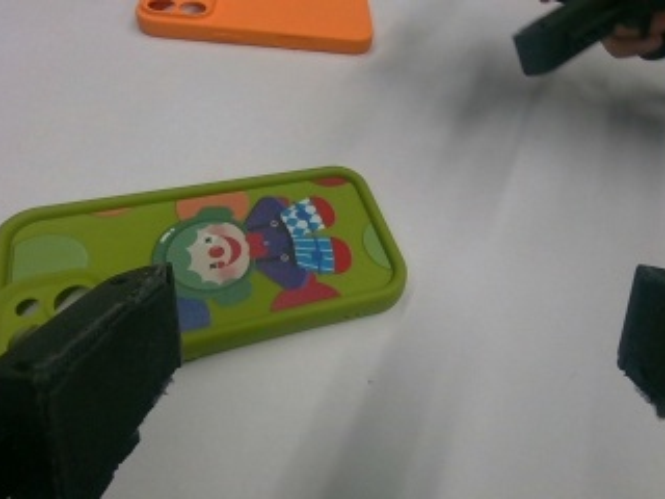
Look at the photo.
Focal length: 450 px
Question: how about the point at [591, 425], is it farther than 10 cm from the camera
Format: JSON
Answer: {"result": true}

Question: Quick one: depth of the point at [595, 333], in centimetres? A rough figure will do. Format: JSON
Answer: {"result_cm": 19}

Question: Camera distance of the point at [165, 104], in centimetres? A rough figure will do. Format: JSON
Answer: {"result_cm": 25}

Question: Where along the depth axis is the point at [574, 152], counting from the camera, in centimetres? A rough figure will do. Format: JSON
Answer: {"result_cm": 27}

